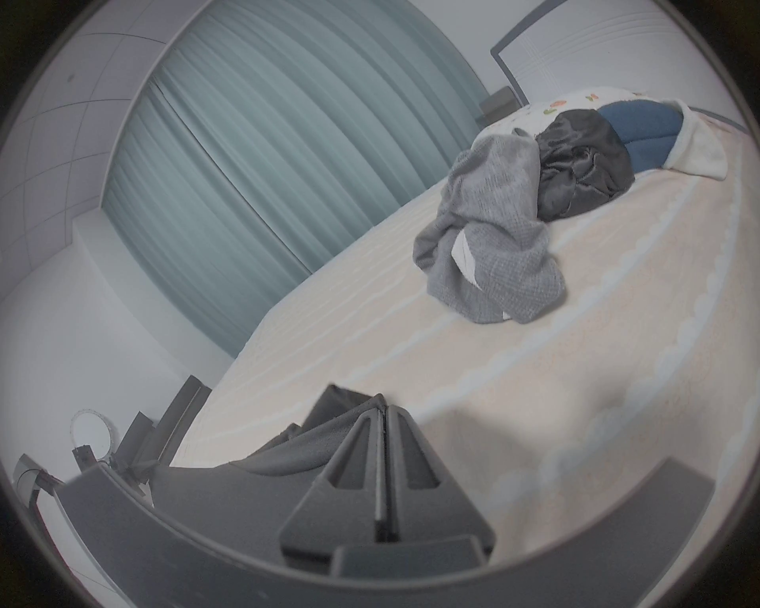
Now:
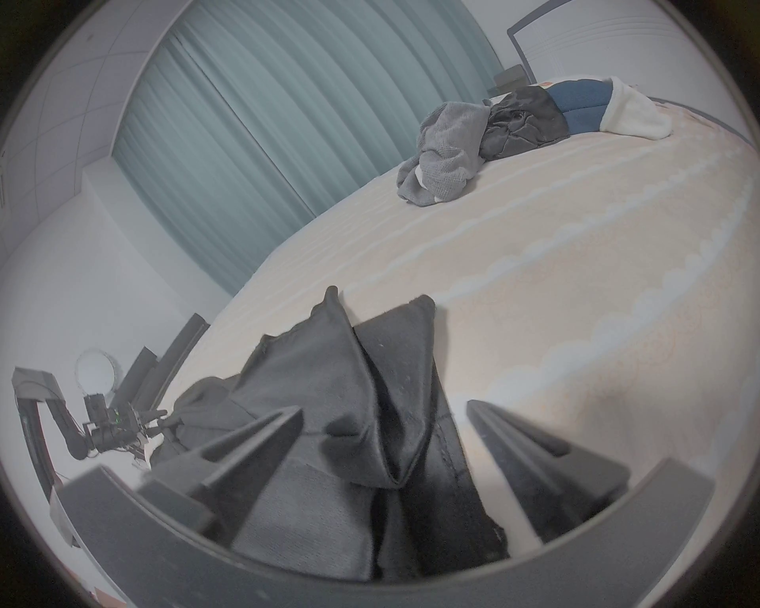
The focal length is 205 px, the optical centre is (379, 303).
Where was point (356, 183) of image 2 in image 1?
[351, 235]
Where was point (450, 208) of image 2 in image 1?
[544, 350]
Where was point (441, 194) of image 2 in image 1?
[520, 313]
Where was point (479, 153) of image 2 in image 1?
[538, 213]
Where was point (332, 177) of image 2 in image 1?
[325, 230]
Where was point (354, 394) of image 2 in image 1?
out of view
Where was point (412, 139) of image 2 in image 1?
[406, 183]
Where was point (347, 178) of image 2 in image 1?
[341, 231]
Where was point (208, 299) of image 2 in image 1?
[205, 359]
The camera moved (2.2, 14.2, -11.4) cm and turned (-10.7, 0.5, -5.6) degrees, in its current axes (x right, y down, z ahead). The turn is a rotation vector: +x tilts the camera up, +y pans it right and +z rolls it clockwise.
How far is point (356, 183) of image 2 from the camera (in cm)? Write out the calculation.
In image 1: (351, 235)
Lens distortion: too large to triangulate
Depth by eye ≈ 127.6 cm
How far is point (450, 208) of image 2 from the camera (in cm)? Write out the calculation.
In image 1: (544, 350)
Lens distortion: too large to triangulate
Depth by eye ≈ 23.8 cm
